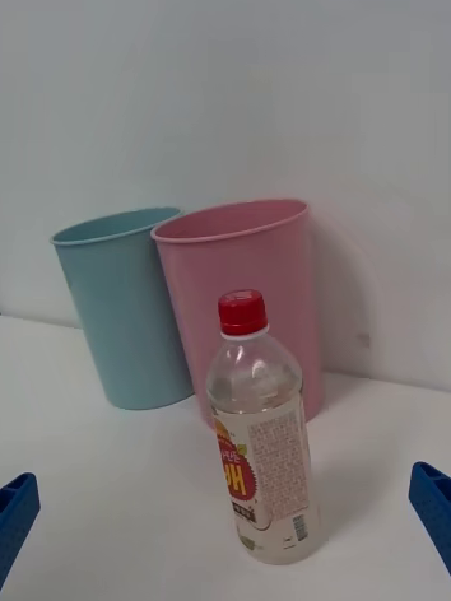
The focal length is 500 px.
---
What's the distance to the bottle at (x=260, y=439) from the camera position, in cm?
The camera is 33.0 centimeters from the bottle at (x=260, y=439).
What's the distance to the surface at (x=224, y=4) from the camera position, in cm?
Estimated at 54.6 centimeters.
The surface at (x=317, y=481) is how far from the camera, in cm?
Somewhere near 44.6 centimeters.
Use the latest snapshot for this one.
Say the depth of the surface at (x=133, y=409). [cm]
About 61.8 centimeters.
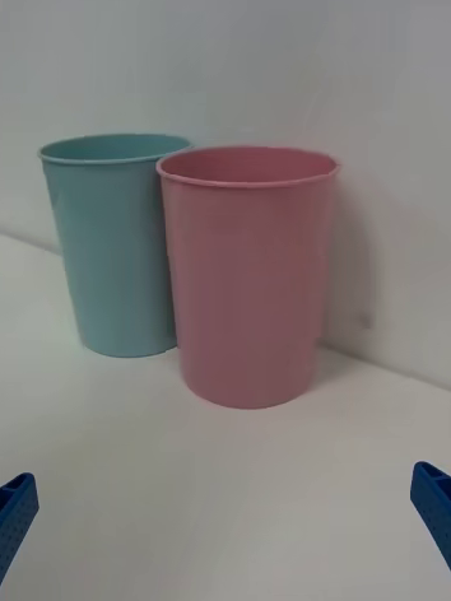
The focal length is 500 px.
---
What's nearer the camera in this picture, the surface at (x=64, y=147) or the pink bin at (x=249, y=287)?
That's the pink bin at (x=249, y=287).
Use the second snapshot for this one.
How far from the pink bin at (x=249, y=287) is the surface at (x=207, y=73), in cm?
Straight line: 27.6 centimeters.
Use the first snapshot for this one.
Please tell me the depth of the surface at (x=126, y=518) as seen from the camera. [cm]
44.1 centimeters from the camera.
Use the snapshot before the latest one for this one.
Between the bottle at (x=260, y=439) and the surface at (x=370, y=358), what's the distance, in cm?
About 30.3 centimeters apart.
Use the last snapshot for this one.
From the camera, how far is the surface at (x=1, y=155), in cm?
I'd say 87.5 centimeters.
